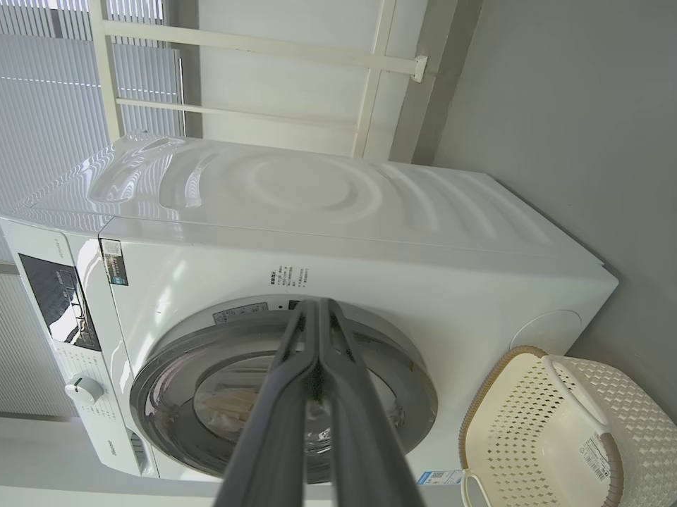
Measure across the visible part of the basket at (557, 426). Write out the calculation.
Real size ≈ 28.7 cm
Edges: (461, 426), (676, 426)
Size in the image = 676 - 461 = 215 px
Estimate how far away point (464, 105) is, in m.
0.954
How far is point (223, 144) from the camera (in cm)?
71.9
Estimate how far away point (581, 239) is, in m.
0.553
